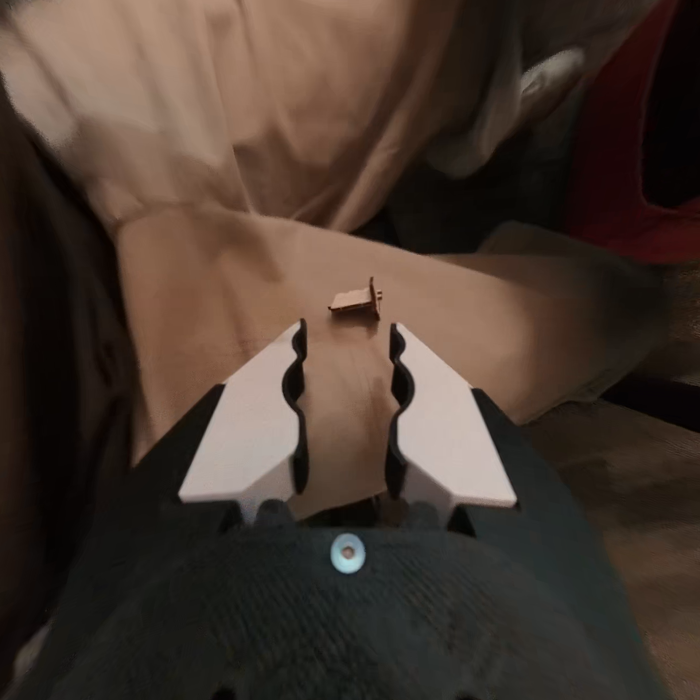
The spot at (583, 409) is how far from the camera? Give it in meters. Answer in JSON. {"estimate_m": 0.788}
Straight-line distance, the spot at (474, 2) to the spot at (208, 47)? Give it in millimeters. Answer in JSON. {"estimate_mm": 217}
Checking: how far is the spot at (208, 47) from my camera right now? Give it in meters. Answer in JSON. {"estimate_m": 0.194}
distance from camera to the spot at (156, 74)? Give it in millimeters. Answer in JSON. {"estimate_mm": 188}
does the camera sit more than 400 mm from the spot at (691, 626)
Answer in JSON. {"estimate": true}
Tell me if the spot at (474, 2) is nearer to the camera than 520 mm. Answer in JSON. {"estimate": true}
